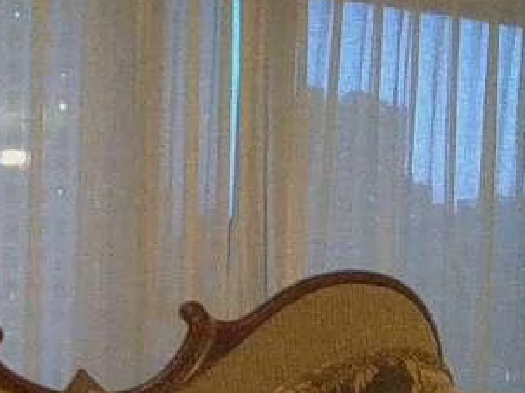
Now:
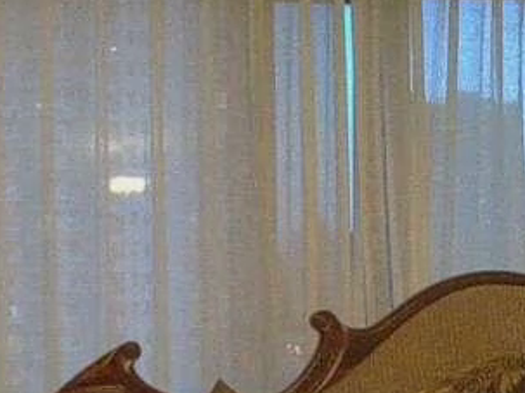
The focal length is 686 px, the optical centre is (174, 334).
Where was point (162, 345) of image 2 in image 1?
[27, 329]
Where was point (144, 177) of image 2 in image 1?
[20, 150]
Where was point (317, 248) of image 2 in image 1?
[195, 237]
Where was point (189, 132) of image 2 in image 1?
[70, 109]
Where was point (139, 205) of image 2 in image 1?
[13, 180]
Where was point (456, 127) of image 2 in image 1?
[334, 126]
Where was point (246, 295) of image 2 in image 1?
[122, 280]
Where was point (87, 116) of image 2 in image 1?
out of view
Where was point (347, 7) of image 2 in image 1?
out of view
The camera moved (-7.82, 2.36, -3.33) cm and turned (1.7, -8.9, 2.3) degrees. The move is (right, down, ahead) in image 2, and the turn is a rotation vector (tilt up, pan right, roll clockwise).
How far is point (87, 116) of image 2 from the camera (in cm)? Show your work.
In image 1: out of view, so can't triangulate
Depth: about 248.5 cm
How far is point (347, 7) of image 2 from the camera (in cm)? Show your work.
In image 1: out of view, so can't triangulate
Depth: about 256.2 cm
